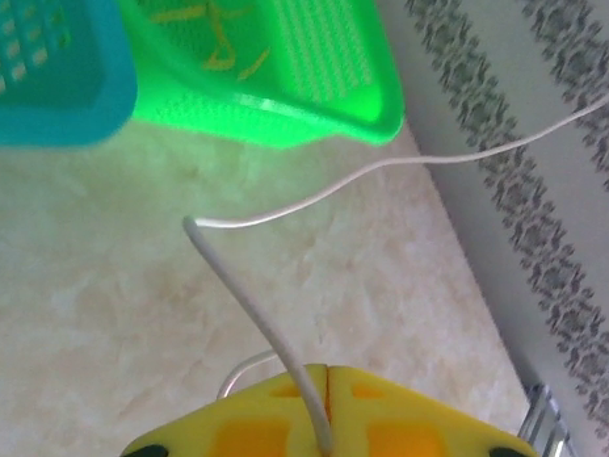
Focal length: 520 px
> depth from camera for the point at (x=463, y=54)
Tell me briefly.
The z-distance from the camera to the point at (x=463, y=54) is 26.6 in.
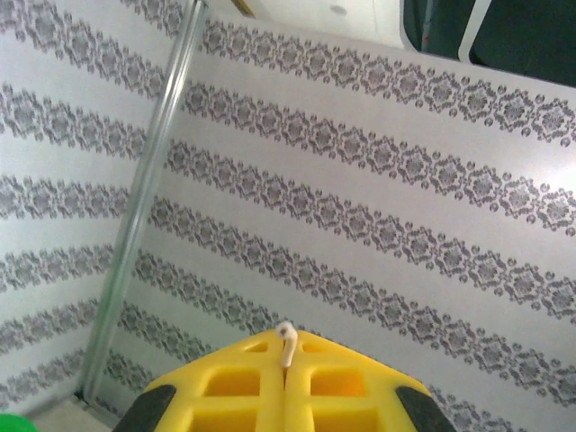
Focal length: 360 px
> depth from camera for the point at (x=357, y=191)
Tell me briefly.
The z-distance from the camera to the point at (x=357, y=191) is 26.5 in.
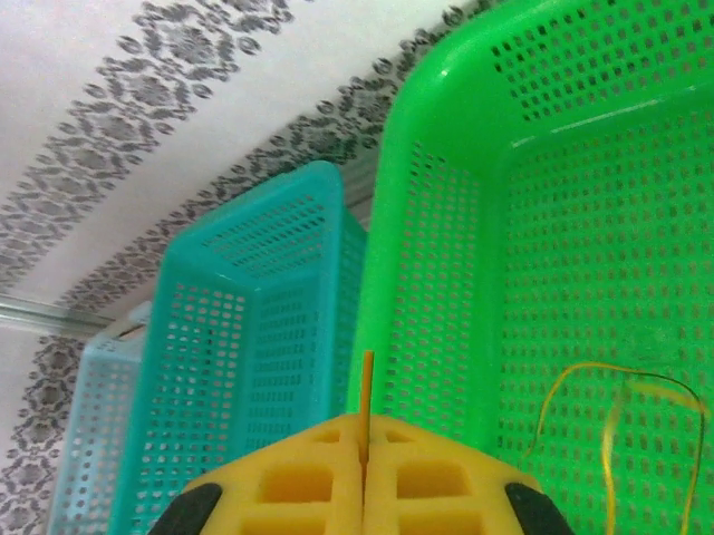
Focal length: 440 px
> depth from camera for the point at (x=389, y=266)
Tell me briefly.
The z-distance from the camera to the point at (x=389, y=266) is 10.5 in.
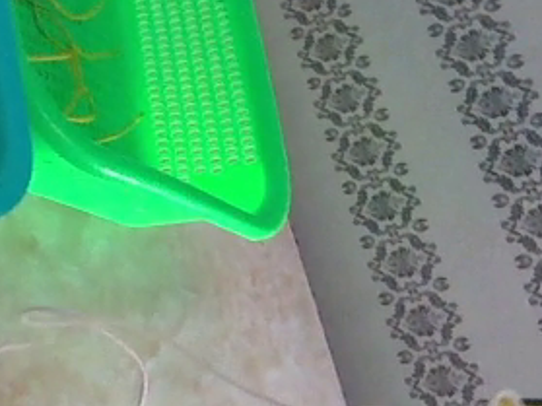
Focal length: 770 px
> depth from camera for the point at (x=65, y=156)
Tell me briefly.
The z-distance from the camera to the point at (x=65, y=156) is 12.4 in.
